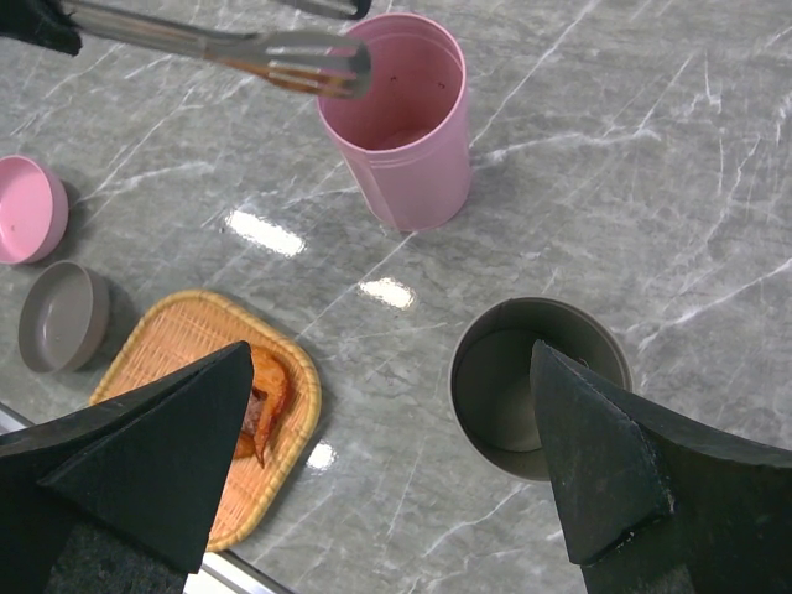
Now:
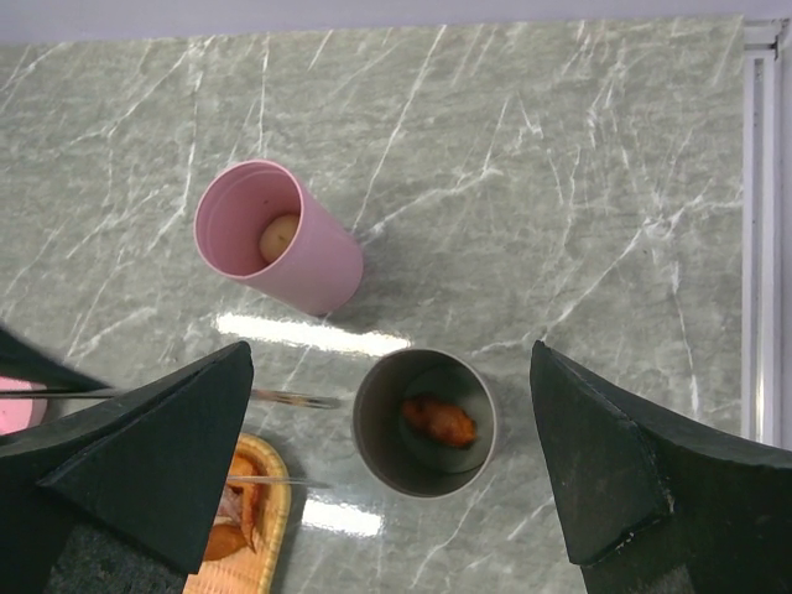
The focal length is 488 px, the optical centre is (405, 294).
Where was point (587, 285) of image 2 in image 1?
[720, 293]
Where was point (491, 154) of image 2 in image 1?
[654, 113]
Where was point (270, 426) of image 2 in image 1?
[311, 336]
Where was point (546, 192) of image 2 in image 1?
[704, 175]
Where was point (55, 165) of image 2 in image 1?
out of view
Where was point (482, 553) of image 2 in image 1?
[512, 545]
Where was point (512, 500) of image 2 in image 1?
hidden
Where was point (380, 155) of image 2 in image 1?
[523, 74]
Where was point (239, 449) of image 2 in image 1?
[272, 350]
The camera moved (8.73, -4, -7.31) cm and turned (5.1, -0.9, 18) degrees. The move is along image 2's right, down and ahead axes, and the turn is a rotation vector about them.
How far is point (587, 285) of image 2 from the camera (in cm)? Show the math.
Same point in image 1: (720, 293)
Lens distortion: small
With the camera's turn undone = (720, 293) rotated by (-5.1, 0.9, -18) degrees = (720, 237)
Shift in x = 720 - 587 = 133 px
Pixels from centre = 720 - 405 = 315 px
Depth = (focal length * move right - pixels from centre * move ahead) / shift = (488 * 8.73 - 315 * (-7.31)) / 133 = (4260.24 - (-2302.65)) / 133 = 6562.89 / 133 = 49.3 cm
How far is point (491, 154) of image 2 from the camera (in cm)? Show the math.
Same point in image 1: (654, 113)
Lens distortion: small
With the camera's turn undone = (654, 113) rotated by (-5.1, 0.9, -18) degrees = (595, 93)
Shift in x = 595 - 491 = 104 px
Pixels from centre = 595 - 405 = 190 px
Depth = (focal length * move right - pixels from centre * move ahead) / shift = (488 * 8.73 - 190 * (-7.31)) / 104 = (4260.24 - (-1388.9)) / 104 = 5649.14 / 104 = 54.3 cm
